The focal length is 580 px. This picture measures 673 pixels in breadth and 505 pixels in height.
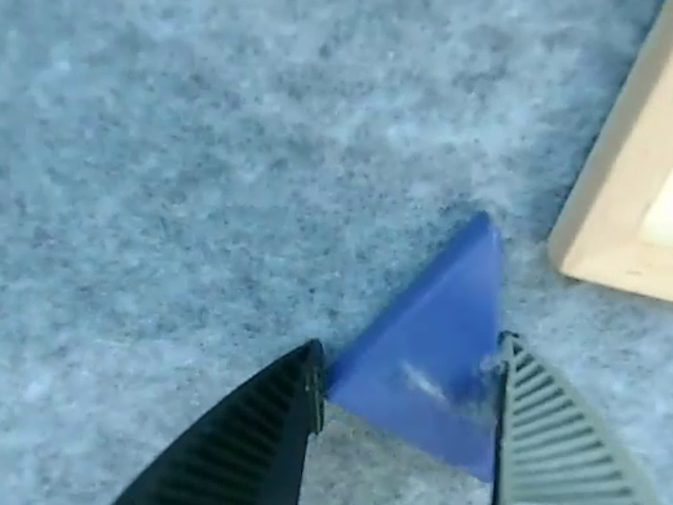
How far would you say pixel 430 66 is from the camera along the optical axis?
90mm

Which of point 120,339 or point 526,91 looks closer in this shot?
point 526,91

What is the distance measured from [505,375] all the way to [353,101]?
0.188 feet

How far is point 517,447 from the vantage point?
8.9cm

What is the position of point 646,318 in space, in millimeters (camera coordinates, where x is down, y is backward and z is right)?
(13, -113, 62)

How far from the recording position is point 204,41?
0.295 ft

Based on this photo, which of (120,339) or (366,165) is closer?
(366,165)

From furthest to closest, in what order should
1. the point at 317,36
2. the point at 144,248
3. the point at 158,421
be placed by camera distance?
the point at 158,421 → the point at 144,248 → the point at 317,36

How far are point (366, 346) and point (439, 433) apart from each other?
0.025 m

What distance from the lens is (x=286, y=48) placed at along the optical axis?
0.295 ft

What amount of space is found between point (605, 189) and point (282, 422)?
0.066 metres

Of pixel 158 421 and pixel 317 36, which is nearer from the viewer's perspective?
pixel 317 36

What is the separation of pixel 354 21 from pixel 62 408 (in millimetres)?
101

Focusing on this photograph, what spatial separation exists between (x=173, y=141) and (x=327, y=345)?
4.9 centimetres

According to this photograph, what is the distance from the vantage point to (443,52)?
0.089m

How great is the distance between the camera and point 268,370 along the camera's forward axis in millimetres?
109

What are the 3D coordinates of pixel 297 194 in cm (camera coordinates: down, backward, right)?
(-1.0, -10.2, -0.7)

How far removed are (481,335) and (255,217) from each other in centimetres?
4.7

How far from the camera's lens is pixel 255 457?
0.308 feet

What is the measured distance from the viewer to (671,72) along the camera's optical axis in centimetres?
8.1

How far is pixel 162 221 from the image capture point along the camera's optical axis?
10.6cm

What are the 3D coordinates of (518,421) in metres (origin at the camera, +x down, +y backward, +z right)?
(0.028, -0.095, 0.030)

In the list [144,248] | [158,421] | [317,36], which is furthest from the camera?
[158,421]
